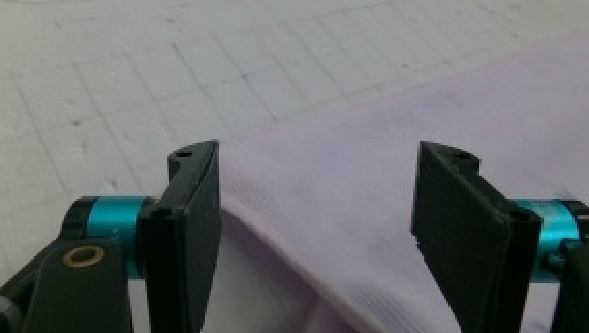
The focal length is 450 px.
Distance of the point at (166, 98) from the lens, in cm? roughly 16 cm
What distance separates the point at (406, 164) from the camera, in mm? roughly 184 mm
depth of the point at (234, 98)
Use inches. roughly 7 in
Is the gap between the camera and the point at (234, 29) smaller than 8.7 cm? no
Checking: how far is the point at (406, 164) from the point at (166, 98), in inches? roughly 4 in
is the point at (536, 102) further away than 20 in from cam no
